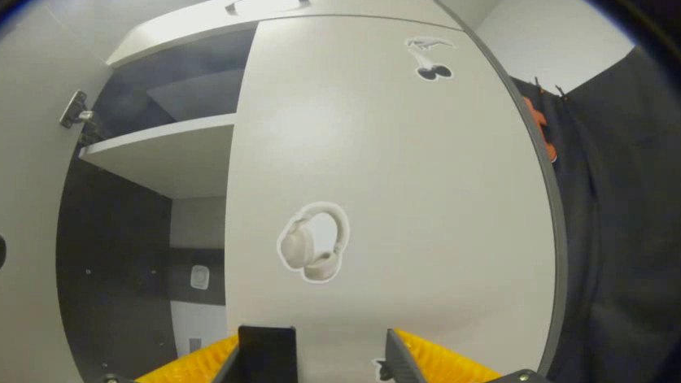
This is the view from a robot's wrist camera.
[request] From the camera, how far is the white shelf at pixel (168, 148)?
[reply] 24.6 centimeters.
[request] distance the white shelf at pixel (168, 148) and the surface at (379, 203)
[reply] 24.3 centimeters.
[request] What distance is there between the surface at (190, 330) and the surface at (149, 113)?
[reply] 45.1 centimeters.
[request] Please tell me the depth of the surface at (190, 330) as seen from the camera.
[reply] 35.3 centimeters.
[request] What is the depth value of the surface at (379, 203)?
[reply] 16.0 centimeters.
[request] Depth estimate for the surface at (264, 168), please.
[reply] 16.0 centimeters.
